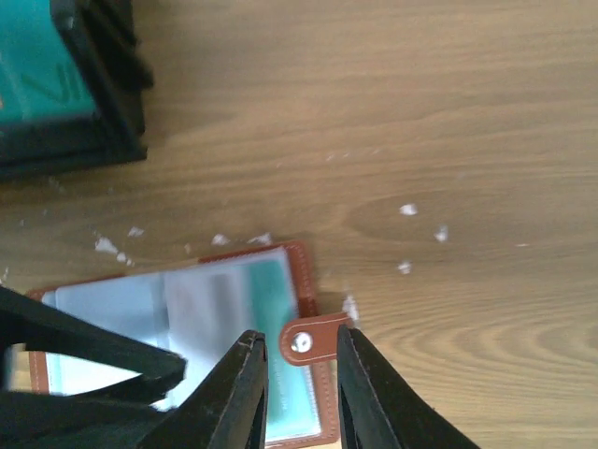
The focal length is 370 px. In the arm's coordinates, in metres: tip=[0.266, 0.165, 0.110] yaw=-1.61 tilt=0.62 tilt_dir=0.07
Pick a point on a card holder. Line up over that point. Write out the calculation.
Card holder: pixel (320, 383)
Where the gripper would land: (314, 320)
Offset right in the picture: about 0.002 m
Offset up in the picture: about -0.034 m
Picture right, in the arm's axes = (cos(yaw), sin(yaw)) = (cos(-1.61), sin(-1.61)) = (-0.039, -0.999)
Picture up, in the arm's axes = (-sin(yaw), cos(yaw)) = (0.999, -0.039)
Move = offset right * picture right + offset up * picture up = 0.002 * (-0.039, -0.999) + (-0.034) * (0.999, -0.039) = (-0.034, -0.001) m
Target = tip + move = (0.266, 0.165) + (-0.034, -0.001) = (0.232, 0.164) m
Length of the move = sqrt((-0.034)^2 + (-0.001)^2) = 0.034 m
Lined up before the move (within 0.02 m)? 0.034 >= 0.02, so no
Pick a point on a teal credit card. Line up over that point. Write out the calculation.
Teal credit card: pixel (42, 86)
Where the gripper would land: (314, 320)
Offset right in the picture: about -0.145 m
Offset up in the picture: about 0.122 m
Picture right, in the arm's axes = (cos(yaw), sin(yaw)) = (cos(-1.61), sin(-1.61)) = (-0.039, -0.999)
Picture up, in the arm's axes = (-sin(yaw), cos(yaw)) = (0.999, -0.039)
Move = offset right * picture right + offset up * picture up = -0.145 * (-0.039, -0.999) + 0.122 * (0.999, -0.039) = (0.128, 0.140) m
Target = tip + move = (0.266, 0.165) + (0.128, 0.140) = (0.394, 0.305) m
Length of the move = sqrt(0.128^2 + 0.140^2) = 0.190 m
Lined up before the move (within 0.02 m)? 0.190 >= 0.02, so no
